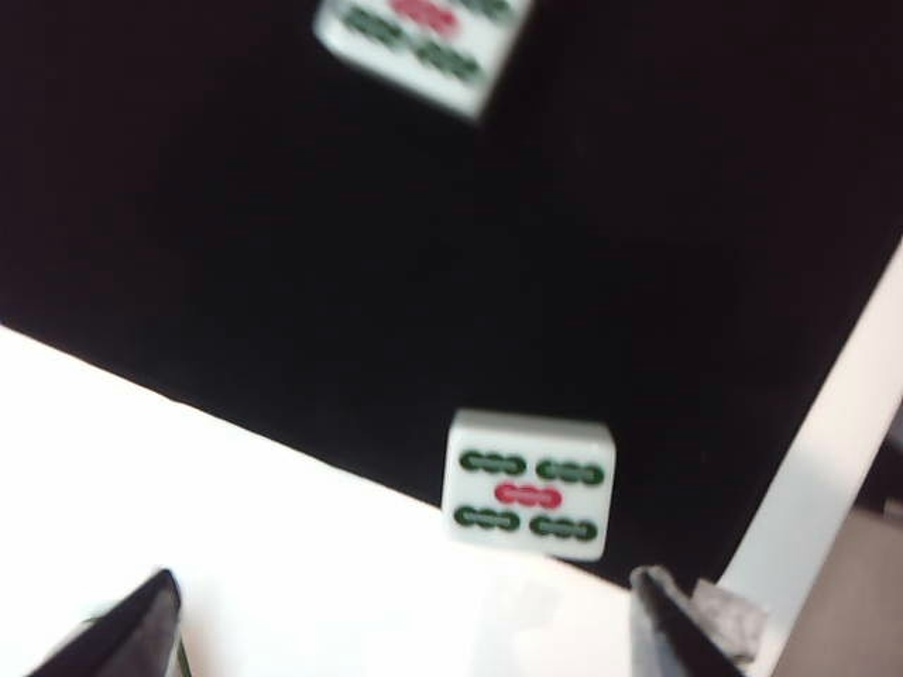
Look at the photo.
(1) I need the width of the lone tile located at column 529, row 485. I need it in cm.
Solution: 4.4 cm, roughly.
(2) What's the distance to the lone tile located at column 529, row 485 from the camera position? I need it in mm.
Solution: Roughly 170 mm.
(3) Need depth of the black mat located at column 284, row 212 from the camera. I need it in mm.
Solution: Its depth is about 188 mm.
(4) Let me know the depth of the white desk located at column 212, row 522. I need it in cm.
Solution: About 20.8 cm.
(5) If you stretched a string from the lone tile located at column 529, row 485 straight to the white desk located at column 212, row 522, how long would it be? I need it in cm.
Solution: About 10.8 cm apart.
